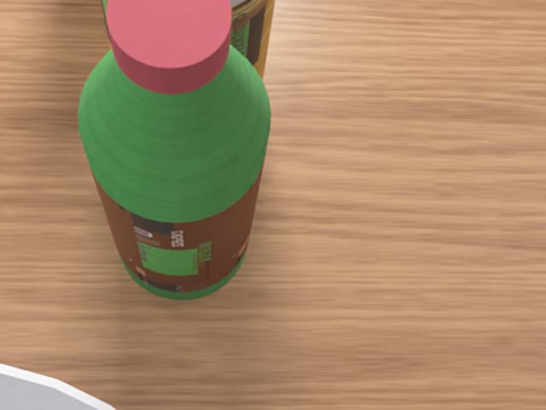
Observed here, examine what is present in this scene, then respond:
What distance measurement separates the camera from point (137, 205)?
0.787 ft

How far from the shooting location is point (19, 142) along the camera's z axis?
0.37 metres

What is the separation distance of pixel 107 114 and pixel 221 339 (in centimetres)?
15.0

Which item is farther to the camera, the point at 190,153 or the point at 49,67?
the point at 49,67

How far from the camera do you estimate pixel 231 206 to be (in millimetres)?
253

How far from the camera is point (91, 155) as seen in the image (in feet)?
0.77

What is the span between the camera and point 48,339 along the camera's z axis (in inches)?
13.26

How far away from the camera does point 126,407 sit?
1.083 ft

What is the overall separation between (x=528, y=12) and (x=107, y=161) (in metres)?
0.27

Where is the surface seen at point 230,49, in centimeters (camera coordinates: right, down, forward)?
(-1.2, -4.3, 22.3)

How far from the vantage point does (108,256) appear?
1.152 ft

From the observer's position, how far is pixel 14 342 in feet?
1.10

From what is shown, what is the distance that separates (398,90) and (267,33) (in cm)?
10.6

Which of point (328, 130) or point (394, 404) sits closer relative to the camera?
point (394, 404)

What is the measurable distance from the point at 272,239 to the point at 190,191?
0.439 feet

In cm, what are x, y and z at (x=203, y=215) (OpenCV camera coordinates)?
(-2.2, 0.3, 24.8)

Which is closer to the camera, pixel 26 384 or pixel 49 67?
pixel 26 384
